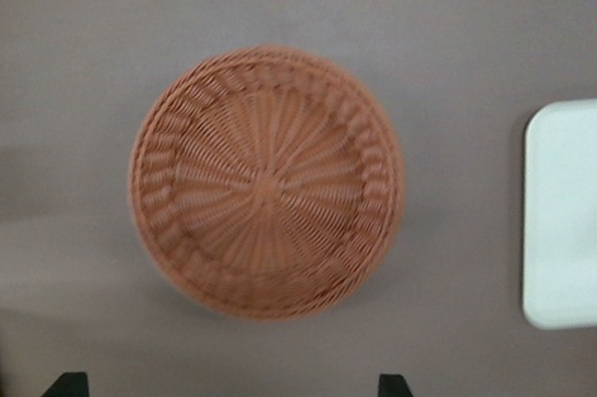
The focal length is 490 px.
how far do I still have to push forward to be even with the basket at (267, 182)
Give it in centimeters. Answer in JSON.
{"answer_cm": 41.0}
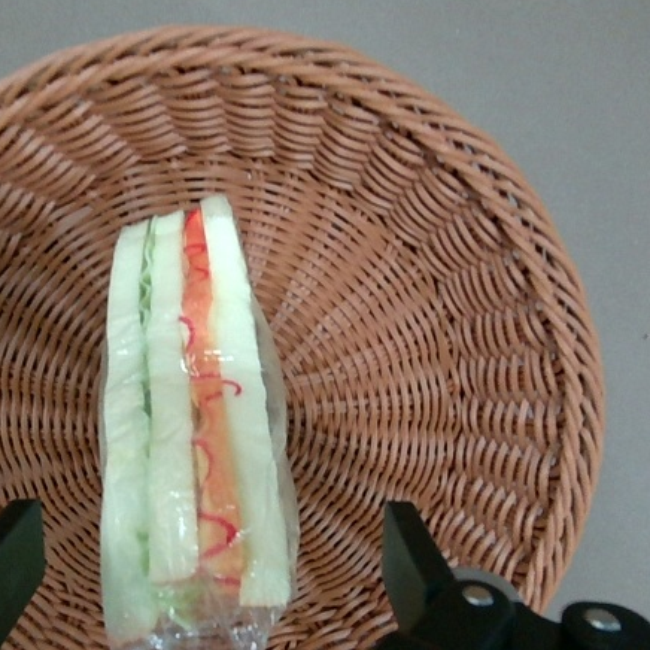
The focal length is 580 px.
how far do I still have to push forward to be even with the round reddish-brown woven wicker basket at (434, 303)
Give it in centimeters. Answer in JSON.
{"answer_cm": 9.8}
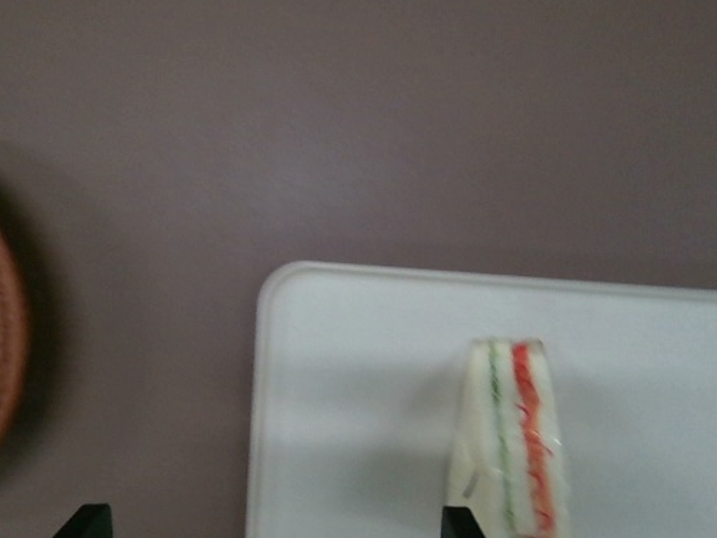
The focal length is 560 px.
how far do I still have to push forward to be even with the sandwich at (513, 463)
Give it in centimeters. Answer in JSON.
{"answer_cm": 18.6}
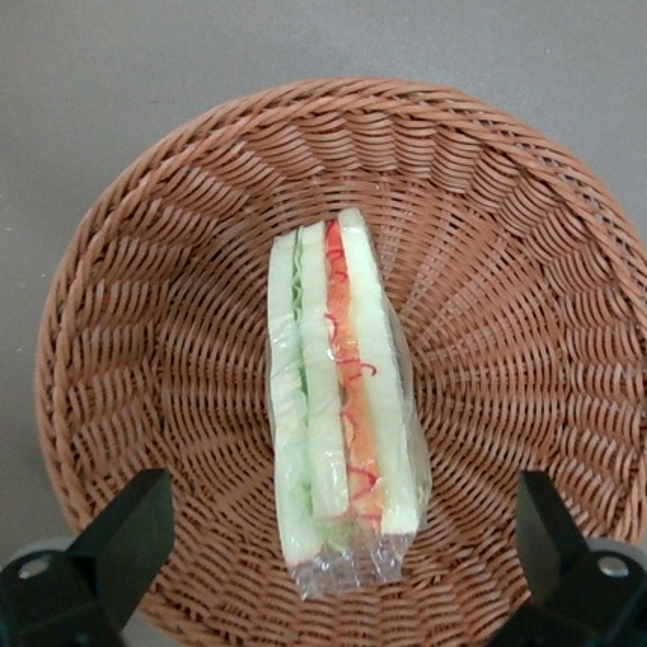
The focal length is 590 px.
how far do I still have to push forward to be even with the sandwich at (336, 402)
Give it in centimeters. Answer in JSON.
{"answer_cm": 5.0}
